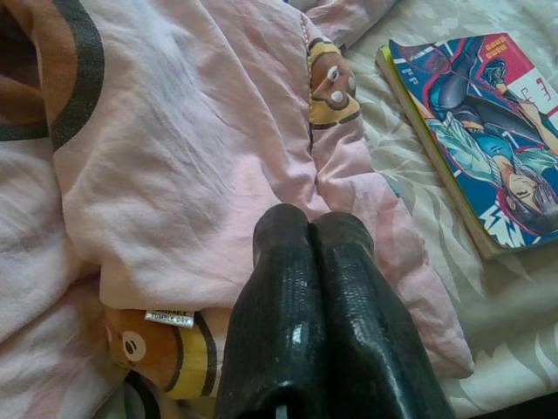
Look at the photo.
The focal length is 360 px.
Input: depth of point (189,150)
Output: 18.1 cm
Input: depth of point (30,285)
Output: 14.1 cm
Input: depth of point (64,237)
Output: 15.6 cm
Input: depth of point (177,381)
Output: 15.2 cm
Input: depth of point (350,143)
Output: 26.4 cm
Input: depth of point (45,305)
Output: 14.2 cm
